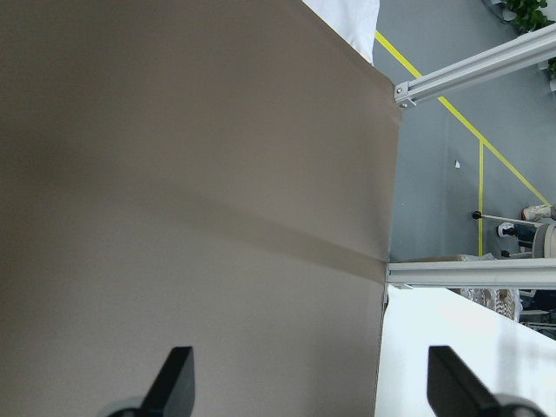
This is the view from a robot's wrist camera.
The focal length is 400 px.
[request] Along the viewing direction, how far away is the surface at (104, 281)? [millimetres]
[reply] 342 millimetres
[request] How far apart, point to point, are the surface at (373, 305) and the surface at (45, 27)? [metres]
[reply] 0.505 metres
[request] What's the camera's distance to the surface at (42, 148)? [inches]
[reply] 12.8 inches
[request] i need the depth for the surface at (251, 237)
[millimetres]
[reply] 446 millimetres
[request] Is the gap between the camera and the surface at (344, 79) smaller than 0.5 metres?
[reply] no
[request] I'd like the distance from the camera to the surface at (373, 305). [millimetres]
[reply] 578 millimetres
